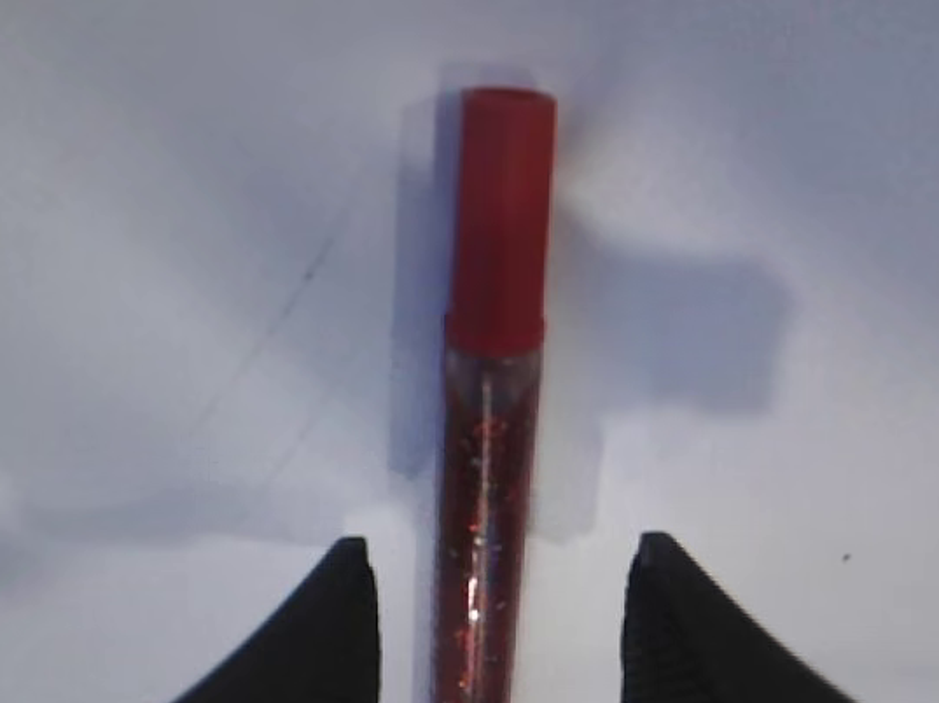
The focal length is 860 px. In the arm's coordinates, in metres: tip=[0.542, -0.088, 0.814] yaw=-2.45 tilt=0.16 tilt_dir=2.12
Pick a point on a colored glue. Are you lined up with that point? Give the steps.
Colored glue: pixel (490, 518)
Where the gripper would land: (497, 516)
Gap right in the picture ≈ -0.001 m
Gap up in the picture ≈ 0.000 m
Picture right, in the arm's axes = (cos(yaw), sin(yaw)) = (cos(-2.45), sin(-2.45)) = (-0.770, -0.638)
Picture up, in the arm's axes = (-sin(yaw), cos(yaw)) = (0.638, -0.770)
Move = gap right × picture right + gap up × picture up = -0.001 × (-0.770, -0.638) + 0.000 × (0.638, -0.770) = (0.001, 0.001) m
Target = tip + move = (0.542, -0.088) + (0.001, 0.001) = (0.543, -0.087) m
Length of the move = √(0.001² + 0.001²) = 0.001 m
Lined up (within 0.02 m)? 0.001 < 0.02, so yes
